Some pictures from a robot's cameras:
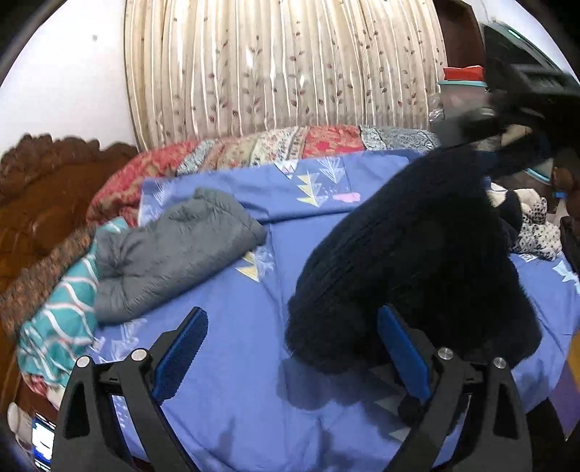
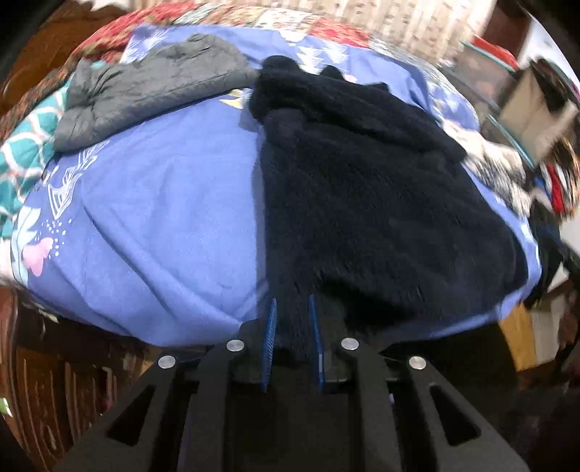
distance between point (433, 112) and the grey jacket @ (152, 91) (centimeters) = 87.1
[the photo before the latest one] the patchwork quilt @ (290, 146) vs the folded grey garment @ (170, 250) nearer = folded grey garment
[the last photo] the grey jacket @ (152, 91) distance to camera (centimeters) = 28.2
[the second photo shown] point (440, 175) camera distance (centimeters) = 26.9
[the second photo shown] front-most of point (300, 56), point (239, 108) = point (239, 108)
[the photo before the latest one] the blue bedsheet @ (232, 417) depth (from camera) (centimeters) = 22.3
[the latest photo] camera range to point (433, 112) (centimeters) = 58.9
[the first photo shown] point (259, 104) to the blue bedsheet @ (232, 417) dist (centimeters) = 139.9
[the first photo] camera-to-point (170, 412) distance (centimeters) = 22.4
